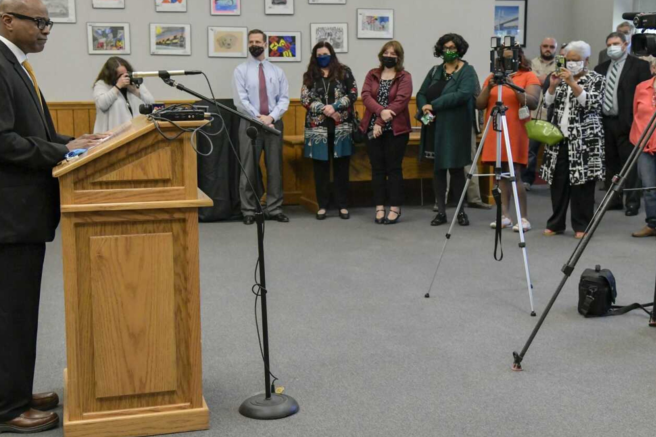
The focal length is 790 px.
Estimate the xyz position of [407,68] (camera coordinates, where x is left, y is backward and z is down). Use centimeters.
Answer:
(-79, -779, -148)

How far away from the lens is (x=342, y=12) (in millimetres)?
7559

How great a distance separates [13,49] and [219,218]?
4346 millimetres

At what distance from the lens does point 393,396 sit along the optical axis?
2.95 m

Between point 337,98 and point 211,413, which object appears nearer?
point 211,413

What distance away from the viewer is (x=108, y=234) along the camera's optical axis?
2501 mm

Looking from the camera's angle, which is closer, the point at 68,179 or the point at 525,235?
the point at 68,179

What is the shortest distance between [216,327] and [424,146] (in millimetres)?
3560

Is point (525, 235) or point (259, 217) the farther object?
point (525, 235)

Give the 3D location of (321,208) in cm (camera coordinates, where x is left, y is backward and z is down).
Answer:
(5, -694, -9)

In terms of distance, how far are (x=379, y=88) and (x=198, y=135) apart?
63.0 inches

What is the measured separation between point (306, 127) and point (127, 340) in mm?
4391

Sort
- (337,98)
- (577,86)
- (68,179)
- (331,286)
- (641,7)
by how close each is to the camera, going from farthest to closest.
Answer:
(641,7) > (337,98) > (577,86) > (331,286) > (68,179)

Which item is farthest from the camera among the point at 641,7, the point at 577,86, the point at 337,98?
the point at 641,7

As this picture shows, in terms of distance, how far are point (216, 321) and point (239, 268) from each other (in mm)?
1158

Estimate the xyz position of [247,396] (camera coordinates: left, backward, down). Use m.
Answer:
(0.30, -2.96, 0.66)

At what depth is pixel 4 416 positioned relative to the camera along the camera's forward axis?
2.63 m

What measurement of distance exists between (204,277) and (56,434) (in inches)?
85.9

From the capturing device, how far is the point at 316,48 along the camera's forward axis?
6662 millimetres

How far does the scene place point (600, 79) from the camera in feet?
18.7

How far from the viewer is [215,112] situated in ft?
22.0

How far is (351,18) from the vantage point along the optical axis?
24.9 feet

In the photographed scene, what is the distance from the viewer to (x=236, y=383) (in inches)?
122
